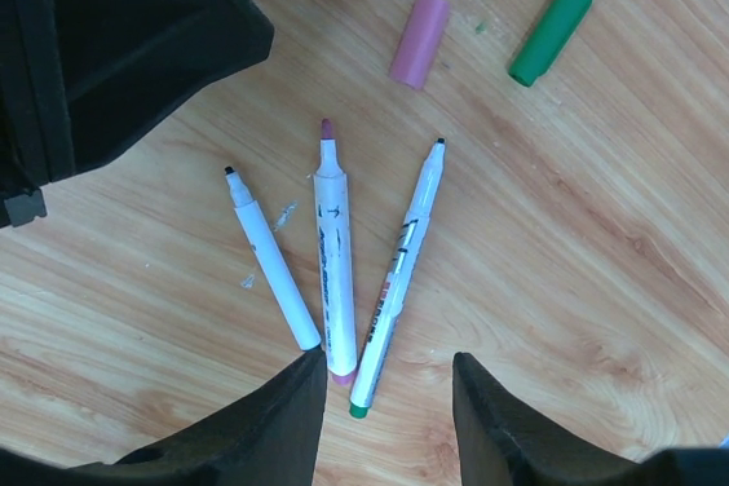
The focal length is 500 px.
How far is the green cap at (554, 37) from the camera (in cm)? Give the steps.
Physical size ≈ 1.2 cm
Edges: (537, 26), (564, 44)
Size in pixels = √((564 − 537)² + (44 − 26)²) = 32 px
Depth = focal length × physical size ÷ size in pixels = 500 × 1.2 ÷ 32 = 18.8 cm
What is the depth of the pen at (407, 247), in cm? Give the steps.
Physical size ≈ 13.0 cm
Edges: (355, 417), (442, 138)
Size in pixels = √((442 − 355)² + (417 − 138)²) = 292 px
Depth = focal length × physical size ÷ size in pixels = 500 × 13.0 ÷ 292 = 22.3 cm
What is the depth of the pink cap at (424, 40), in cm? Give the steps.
Physical size ≈ 1.3 cm
Edges: (404, 33), (438, 46)
Size in pixels = √((438 − 404)² + (46 − 33)²) = 36 px
Depth = focal length × physical size ÷ size in pixels = 500 × 1.3 ÷ 36 = 18.1 cm
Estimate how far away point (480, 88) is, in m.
0.196
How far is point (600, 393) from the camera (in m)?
0.272
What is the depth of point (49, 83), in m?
0.092
